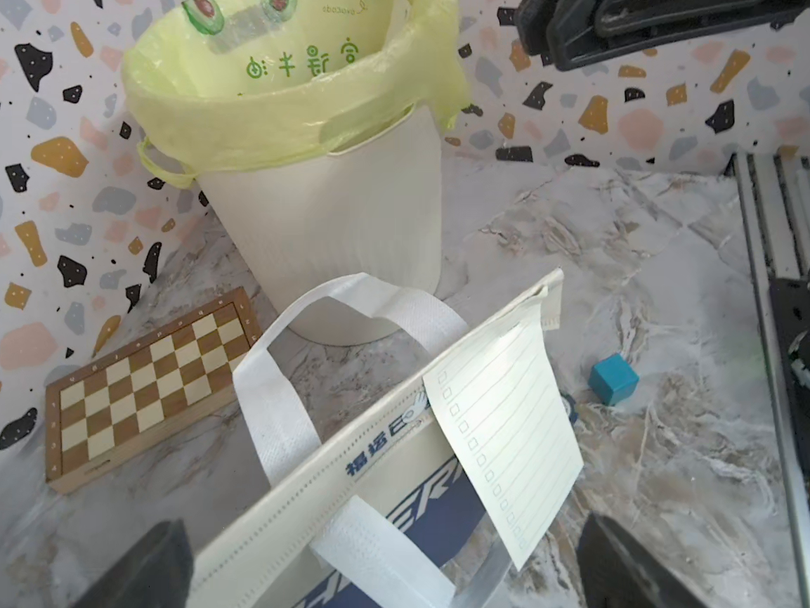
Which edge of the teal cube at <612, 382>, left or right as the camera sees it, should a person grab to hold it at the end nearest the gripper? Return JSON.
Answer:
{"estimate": "left"}
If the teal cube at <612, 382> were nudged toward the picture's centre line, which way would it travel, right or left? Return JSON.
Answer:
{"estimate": "left"}
